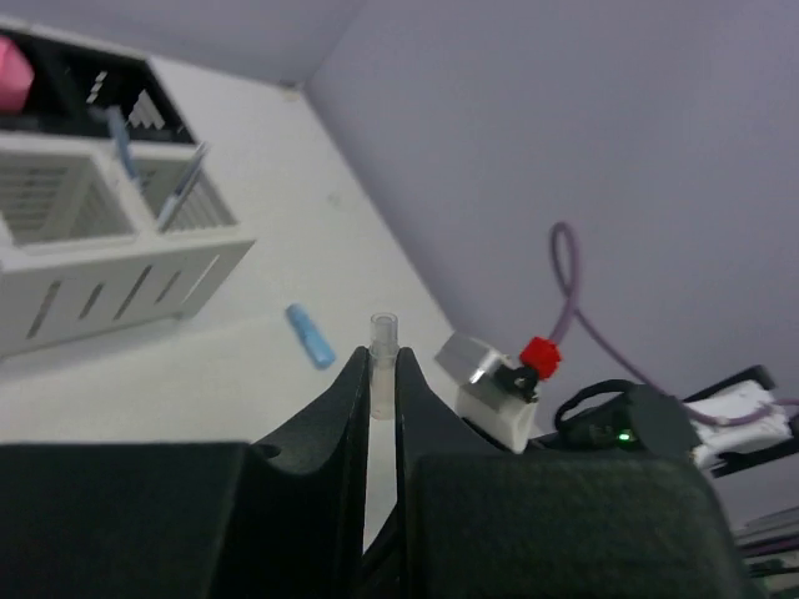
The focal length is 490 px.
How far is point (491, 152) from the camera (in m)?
0.785
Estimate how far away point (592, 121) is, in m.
0.700
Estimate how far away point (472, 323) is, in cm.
84.7
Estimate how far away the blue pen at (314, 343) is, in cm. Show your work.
True size ≈ 8.5 cm
Edges: (291, 306), (329, 366)
Size in pixels = sqrt((329 - 291)^2 + (366 - 306)^2) = 71 px
Depth = focal length * true size / size in pixels = 490 * 8.5 / 71 = 58.7 cm
